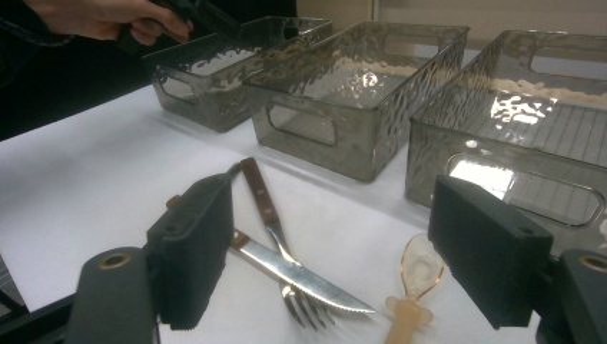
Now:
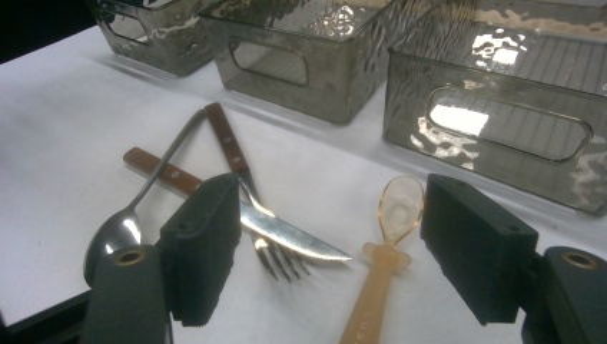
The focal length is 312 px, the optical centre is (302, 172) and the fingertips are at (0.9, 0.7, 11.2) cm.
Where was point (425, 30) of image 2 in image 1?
[444, 100]
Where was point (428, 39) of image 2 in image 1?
[447, 107]
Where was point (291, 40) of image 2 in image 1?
[321, 107]
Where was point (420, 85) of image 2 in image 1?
[439, 150]
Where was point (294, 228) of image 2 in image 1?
[319, 278]
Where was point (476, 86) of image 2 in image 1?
[491, 154]
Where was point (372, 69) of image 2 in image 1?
[395, 132]
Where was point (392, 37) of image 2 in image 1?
[413, 105]
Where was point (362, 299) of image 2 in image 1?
out of view
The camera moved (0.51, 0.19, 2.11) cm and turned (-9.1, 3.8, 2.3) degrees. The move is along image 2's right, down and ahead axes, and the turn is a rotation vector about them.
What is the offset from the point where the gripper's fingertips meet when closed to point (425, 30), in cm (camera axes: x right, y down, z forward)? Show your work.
Same point in image 1: (444, 100)
Lens distortion: small
Without the rotation = (444, 100) rotated by (9.1, -3.8, -2.3) degrees = (422, 43)
Parallax in y = 43 − 30 = 13 px
Pixels from centre = 43 − 172 = -129 px
Depth = (focal length × move down − pixels from centre × move ahead) ÷ parallax = (312 × 0.19 − (-129) × 2.11) ÷ 13 = (59.28 − (-272.19)) ÷ 13 = 331.47 ÷ 13 = 25.5 cm
Right of the camera = (x − centre x) × depth ÷ focal length = (425 − 302) × 25.5 ÷ 312 = 10.1 cm
Down from the camera = (y − centre y) × depth ÷ focal length = (30 − 172) × 25.5 ÷ 312 = -11.6 cm
Offset = (right, down, depth) − fingertips = (10.1, -11.6, 25.5) − (0.9, 0.7, 11.2) = (9.2, -12.3, 14.3) cm
Would the fingertips close on that exact spot? no
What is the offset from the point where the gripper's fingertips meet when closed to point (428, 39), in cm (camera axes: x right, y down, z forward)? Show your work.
Same point in image 1: (447, 107)
Lens distortion: small, but there's too little parallax to triangulate reliably
Depth ≈ 26.0 cm
Right of the camera = (x − centre x) × depth ÷ focal length = (428 − 302) × 26.0 ÷ 312 = 10.5 cm
Down from the camera = (y − centre y) × depth ÷ focal length = (39 − 172) × 26.0 ÷ 312 = -11.1 cm
Offset = (right, down, depth) − fingertips = (10.5, -11.1, 26.0) − (0.9, 0.7, 11.2) = (9.6, -11.8, 14.8) cm
Would the fingertips close on that exact spot? no
